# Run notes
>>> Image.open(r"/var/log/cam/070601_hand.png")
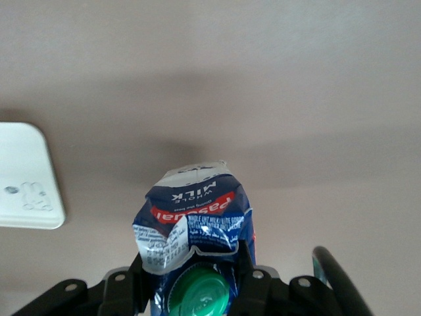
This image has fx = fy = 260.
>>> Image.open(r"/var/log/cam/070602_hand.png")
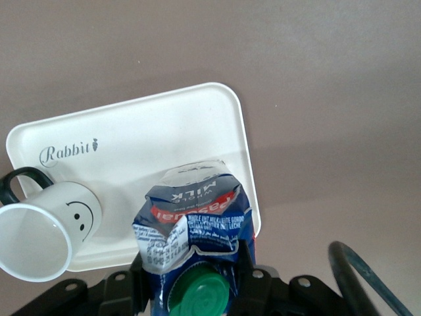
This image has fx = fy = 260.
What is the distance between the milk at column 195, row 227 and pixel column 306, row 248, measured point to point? 27.4 cm
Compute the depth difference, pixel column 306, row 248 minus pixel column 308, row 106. 4.9 cm
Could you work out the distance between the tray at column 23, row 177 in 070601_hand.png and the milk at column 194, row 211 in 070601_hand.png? 47.9 cm
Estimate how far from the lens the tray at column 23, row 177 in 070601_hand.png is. 47.4 cm
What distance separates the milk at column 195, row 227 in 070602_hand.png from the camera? 14.5 cm
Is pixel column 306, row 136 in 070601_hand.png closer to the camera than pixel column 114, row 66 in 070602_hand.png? no
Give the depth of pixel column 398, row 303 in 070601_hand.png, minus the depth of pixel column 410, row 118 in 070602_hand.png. 20.3 cm
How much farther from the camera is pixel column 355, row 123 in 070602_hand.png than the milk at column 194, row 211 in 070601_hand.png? 17.1 cm
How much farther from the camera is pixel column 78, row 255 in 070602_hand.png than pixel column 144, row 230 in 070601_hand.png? 23.3 cm
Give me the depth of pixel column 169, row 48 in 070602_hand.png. 30.1 cm
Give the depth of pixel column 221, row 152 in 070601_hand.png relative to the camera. 42.3 cm
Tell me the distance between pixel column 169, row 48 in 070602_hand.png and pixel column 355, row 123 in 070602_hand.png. 24.4 cm
